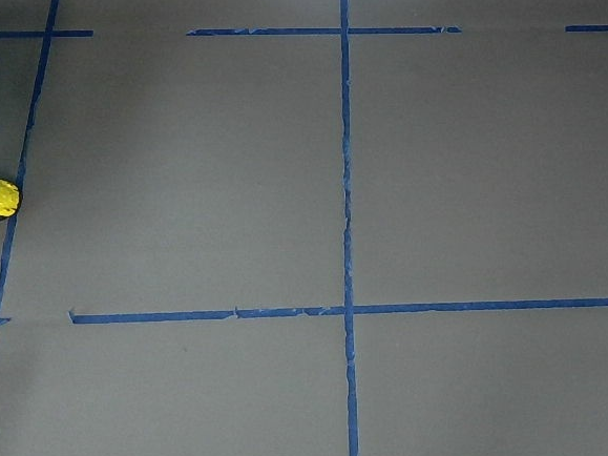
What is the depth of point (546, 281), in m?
0.86
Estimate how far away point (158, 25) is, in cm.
98.5
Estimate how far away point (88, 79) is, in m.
0.95
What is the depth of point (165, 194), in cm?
88.5
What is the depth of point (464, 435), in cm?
78.3
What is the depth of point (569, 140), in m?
0.94
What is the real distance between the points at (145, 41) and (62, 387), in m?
0.46
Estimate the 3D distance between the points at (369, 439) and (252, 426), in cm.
12.6
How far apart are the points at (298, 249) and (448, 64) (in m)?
0.33
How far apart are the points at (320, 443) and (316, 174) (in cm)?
32.3
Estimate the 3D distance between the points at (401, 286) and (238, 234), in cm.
20.5
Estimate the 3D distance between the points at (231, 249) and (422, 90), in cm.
32.7
